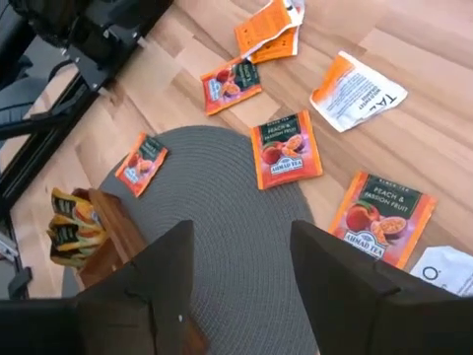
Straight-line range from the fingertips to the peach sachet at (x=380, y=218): 20 centimetres.
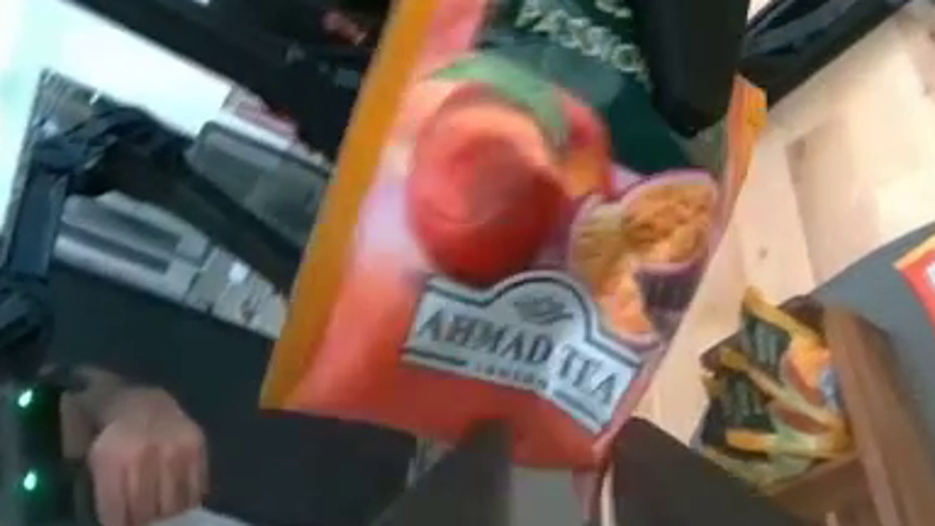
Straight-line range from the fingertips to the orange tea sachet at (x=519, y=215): 3 centimetres.
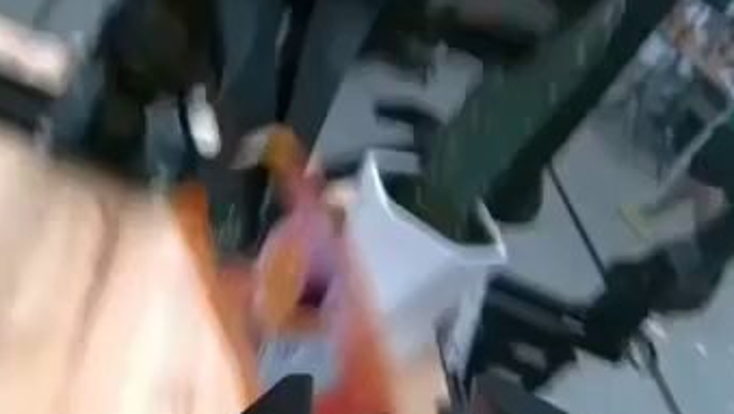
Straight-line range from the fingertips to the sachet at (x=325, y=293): 5 centimetres.
